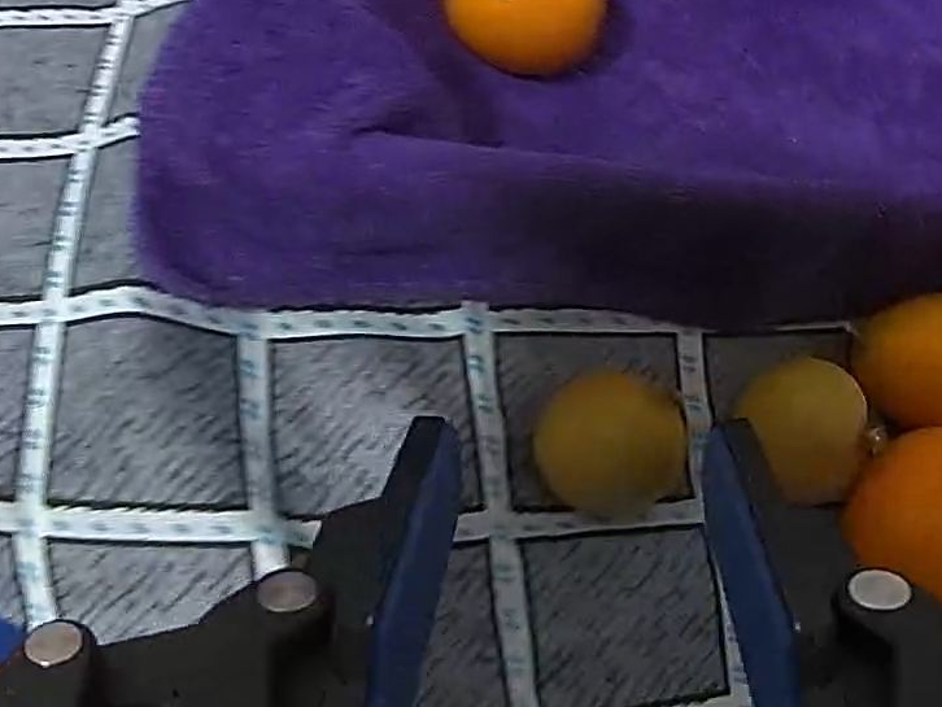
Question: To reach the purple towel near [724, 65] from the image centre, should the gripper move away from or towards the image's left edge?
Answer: Away from.

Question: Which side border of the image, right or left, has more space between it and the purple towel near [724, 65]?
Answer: Left.

